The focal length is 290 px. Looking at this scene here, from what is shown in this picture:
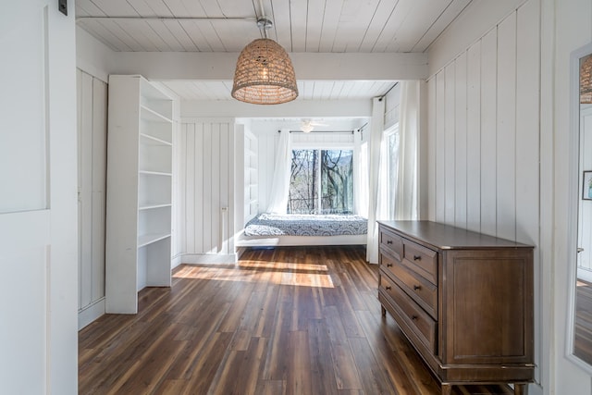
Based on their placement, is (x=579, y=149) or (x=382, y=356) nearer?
(x=579, y=149)

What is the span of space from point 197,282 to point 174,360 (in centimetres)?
164

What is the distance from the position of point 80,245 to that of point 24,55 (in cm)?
194

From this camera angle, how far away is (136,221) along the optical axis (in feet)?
8.71

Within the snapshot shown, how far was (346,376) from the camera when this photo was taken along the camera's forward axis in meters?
1.74

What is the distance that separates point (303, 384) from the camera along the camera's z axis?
1.68m

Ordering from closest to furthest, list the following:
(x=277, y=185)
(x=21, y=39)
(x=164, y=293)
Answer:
(x=21, y=39) → (x=164, y=293) → (x=277, y=185)

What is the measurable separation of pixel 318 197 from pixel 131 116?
170 inches

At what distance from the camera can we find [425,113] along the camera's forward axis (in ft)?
9.04

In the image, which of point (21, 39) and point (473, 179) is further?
point (473, 179)

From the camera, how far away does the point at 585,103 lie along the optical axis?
1254 millimetres

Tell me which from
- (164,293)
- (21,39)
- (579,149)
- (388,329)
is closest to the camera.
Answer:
(21,39)

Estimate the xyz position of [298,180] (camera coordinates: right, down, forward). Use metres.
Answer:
(0.05, -0.37, 6.40)

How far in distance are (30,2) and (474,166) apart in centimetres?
242

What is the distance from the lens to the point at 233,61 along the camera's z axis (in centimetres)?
278

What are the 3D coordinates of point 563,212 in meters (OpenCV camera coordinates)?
(1.27, 0.07, 1.36)

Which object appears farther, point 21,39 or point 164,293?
point 164,293

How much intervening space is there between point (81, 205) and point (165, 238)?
1.00 meters

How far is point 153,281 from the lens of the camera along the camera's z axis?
3371 millimetres

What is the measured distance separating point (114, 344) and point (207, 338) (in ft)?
2.22

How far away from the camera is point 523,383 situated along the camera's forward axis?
1.49 metres

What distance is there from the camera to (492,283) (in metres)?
1.48

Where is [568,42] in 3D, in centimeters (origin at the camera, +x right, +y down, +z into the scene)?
(126, -72, 133)
